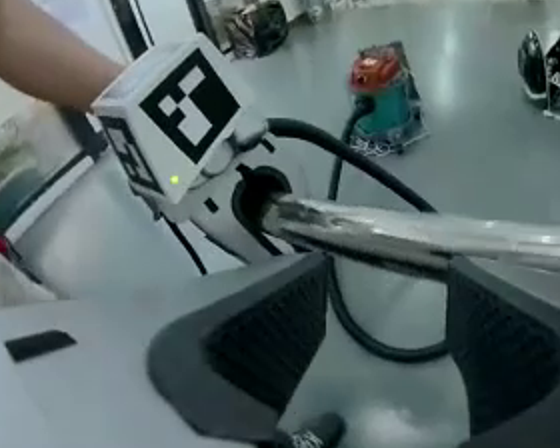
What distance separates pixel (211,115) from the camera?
19.1 cm

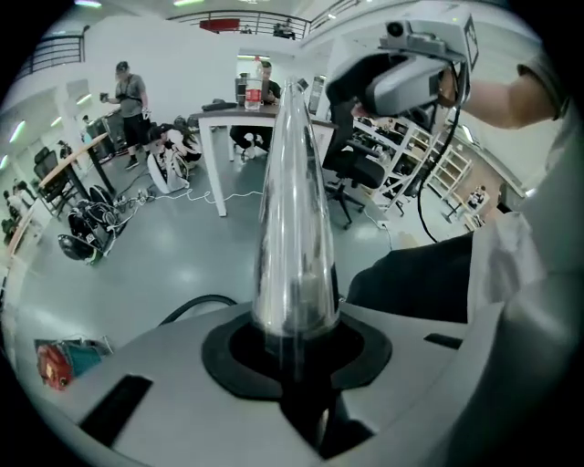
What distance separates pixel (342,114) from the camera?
85.0 cm

